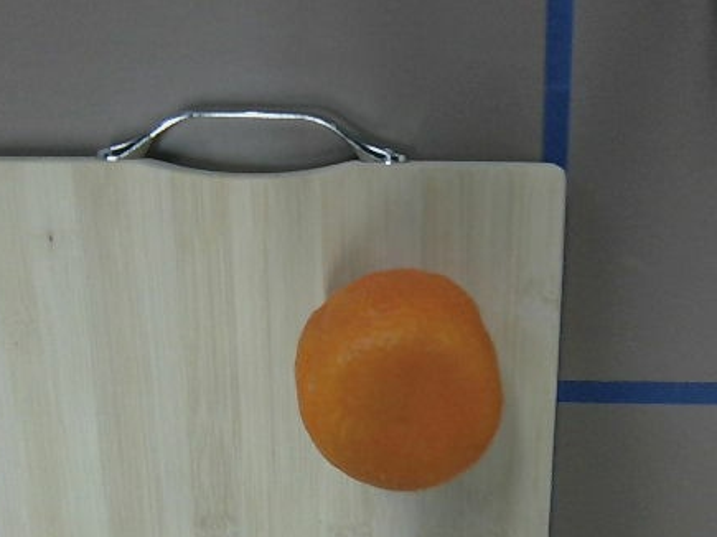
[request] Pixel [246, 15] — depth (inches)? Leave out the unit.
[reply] 11.5
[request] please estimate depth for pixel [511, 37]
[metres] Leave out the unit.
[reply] 0.286
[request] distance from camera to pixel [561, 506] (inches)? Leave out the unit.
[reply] 12.7
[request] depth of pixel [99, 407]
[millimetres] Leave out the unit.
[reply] 318
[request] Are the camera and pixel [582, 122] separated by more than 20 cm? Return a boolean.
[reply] True
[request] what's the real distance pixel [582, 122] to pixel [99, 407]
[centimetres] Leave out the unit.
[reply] 22.5
